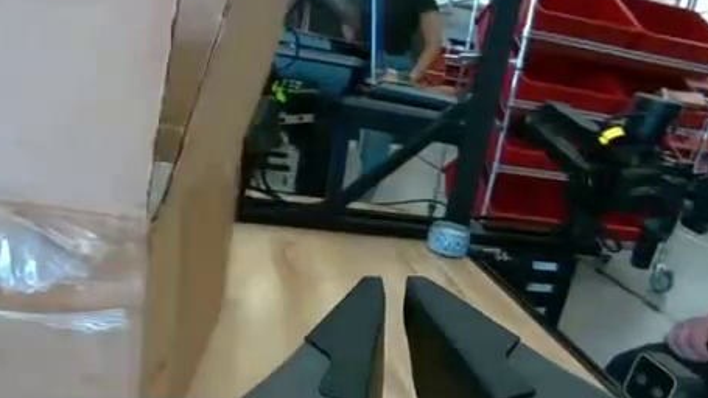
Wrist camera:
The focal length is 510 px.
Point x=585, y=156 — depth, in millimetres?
942 millimetres.
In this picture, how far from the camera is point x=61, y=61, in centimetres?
24 centimetres.
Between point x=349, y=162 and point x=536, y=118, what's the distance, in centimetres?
45 centimetres.
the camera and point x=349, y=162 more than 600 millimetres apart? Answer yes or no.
Yes.
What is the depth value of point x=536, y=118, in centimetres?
114 centimetres.
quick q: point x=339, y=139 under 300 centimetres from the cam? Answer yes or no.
Yes.
